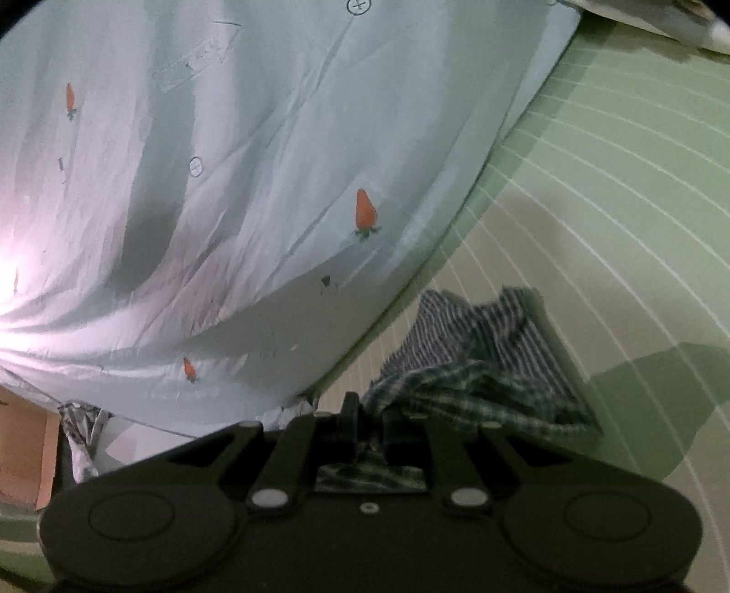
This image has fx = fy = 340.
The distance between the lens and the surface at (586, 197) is 12 inches.
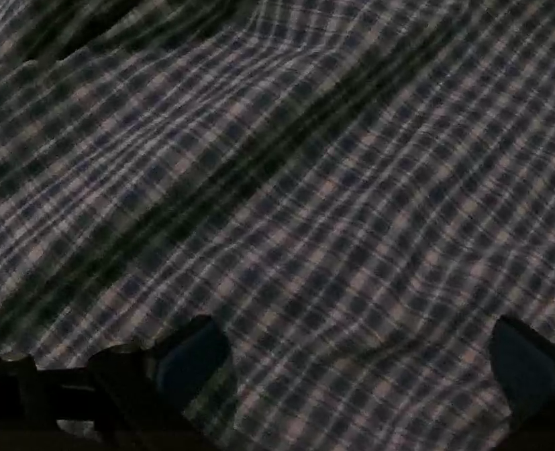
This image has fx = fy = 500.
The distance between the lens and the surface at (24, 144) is 6 inches.
